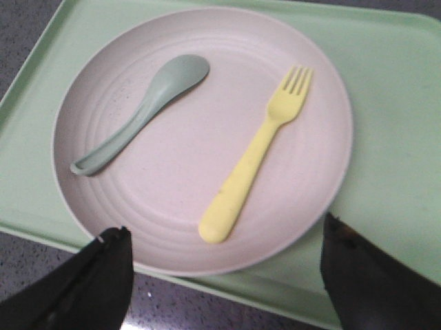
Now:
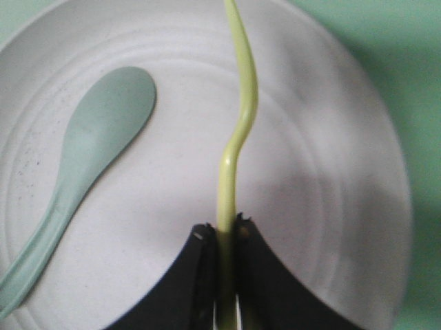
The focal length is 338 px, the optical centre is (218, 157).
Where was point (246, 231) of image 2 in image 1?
on the gripper
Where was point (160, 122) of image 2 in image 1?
[208, 83]
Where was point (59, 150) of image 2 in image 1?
[144, 91]
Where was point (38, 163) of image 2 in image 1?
[127, 97]
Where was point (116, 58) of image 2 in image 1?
[189, 48]
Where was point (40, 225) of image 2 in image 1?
[122, 129]
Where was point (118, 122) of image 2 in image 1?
[186, 75]
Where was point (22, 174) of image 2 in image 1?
[115, 102]
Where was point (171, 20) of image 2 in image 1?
[224, 33]
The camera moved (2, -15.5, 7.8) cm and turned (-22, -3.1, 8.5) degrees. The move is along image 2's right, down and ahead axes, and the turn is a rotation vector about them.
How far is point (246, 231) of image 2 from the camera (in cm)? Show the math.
In image 1: it moves with the camera, so can't triangulate
Depth by eye ~ 10.4 cm
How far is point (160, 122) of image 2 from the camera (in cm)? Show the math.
In image 1: (208, 83)
Lens distortion: small
With the camera's turn undone = (208, 83) rotated by (22, 3.1, -8.5) degrees = (203, -72)
Disparity in y = -72 - 122 = -194 px
Pixels from centre = -72 - 157 = -229 px
Depth = (focal length * move down - pixels from centre * move ahead) / disparity = (338 * (-15.5) - (-229) * 7.8) / (-194) = (-5239 - (-1786.2)) / (-194) = -3452.8 / (-194) = 17.8 cm
